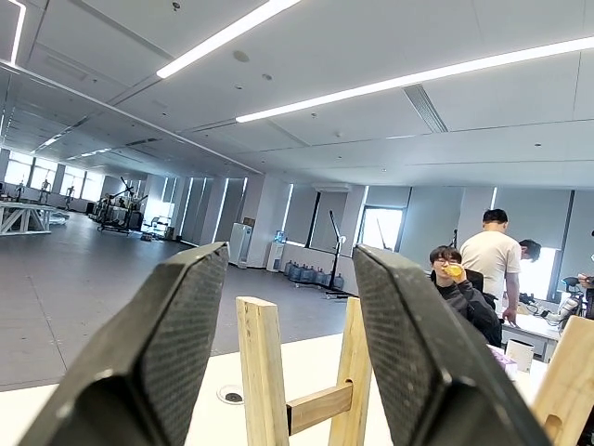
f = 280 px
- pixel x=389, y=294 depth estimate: 3 in.
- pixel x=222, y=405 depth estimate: 19 in.
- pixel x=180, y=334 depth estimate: 3 in.
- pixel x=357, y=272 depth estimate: 4 in.
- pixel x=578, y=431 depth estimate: 8 in.
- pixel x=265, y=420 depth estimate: 8 in.
